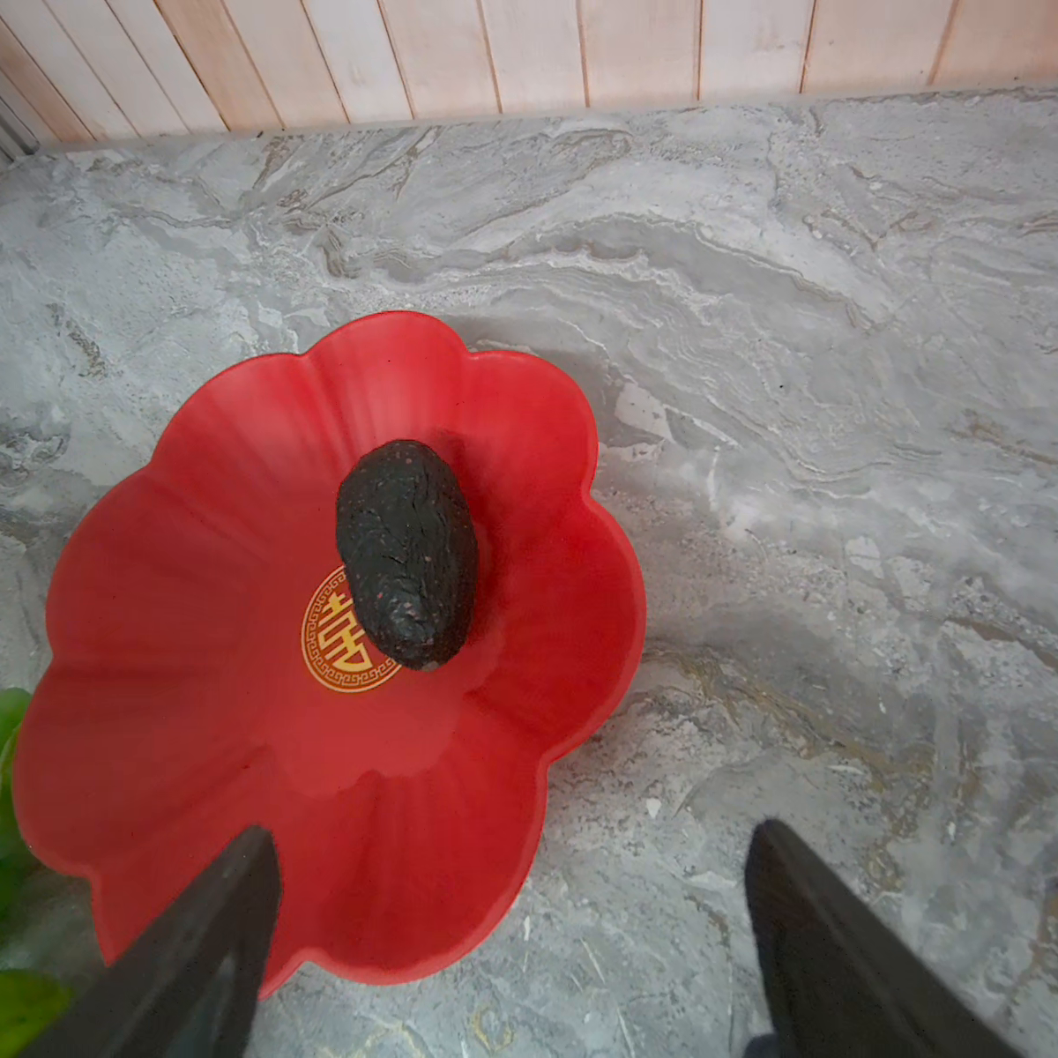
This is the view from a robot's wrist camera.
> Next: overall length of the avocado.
0.086m.
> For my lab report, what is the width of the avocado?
0.052m.
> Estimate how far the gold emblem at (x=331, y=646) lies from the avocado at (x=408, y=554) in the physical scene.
0.077m.
